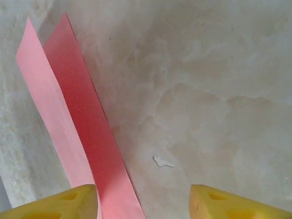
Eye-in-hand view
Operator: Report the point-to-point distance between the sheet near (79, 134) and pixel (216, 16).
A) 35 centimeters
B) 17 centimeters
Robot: B) 17 centimeters
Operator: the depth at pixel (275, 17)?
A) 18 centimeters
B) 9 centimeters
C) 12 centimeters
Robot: B) 9 centimeters
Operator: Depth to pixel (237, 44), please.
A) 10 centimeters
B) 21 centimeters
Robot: A) 10 centimeters
